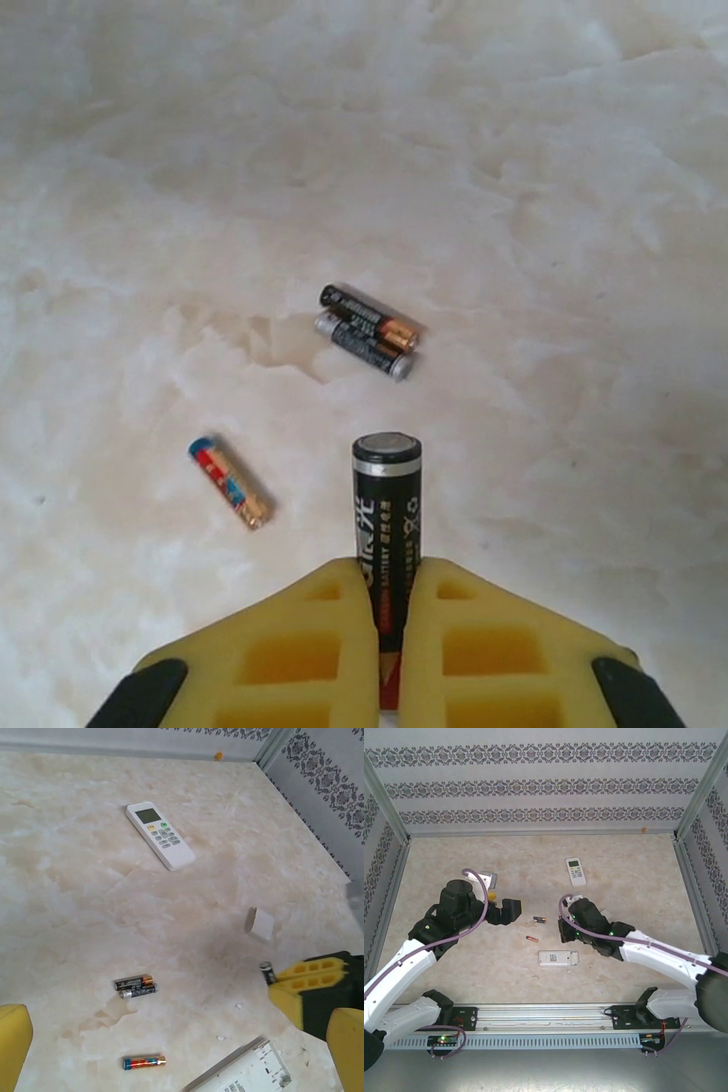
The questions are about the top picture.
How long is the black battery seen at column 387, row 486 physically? approximately 1.5 inches
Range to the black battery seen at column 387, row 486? approximately 3.2 inches
